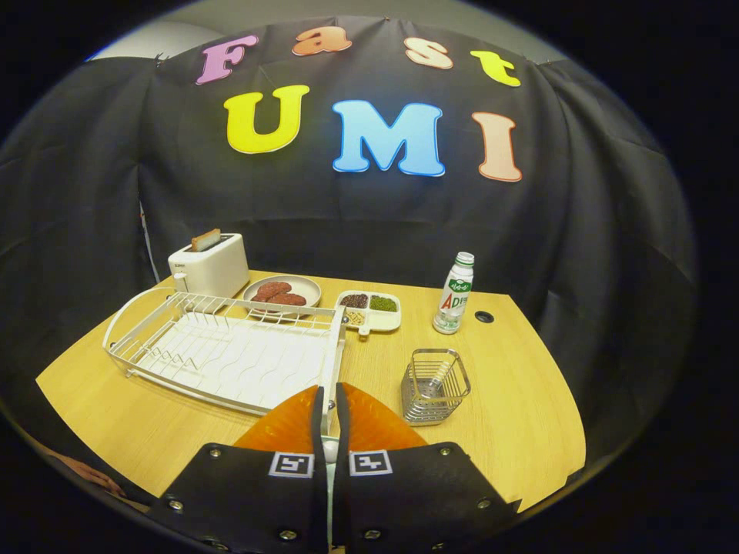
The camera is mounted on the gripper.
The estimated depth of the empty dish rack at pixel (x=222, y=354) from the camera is 38.5 cm.
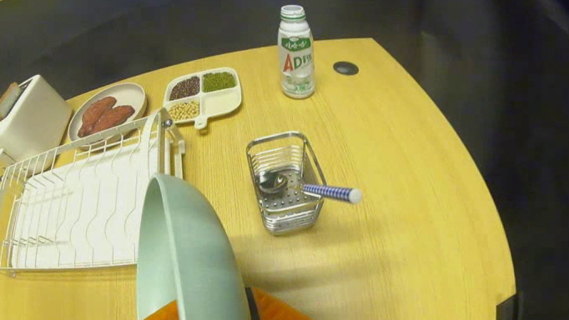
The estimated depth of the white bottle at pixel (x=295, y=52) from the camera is 41.1 cm.
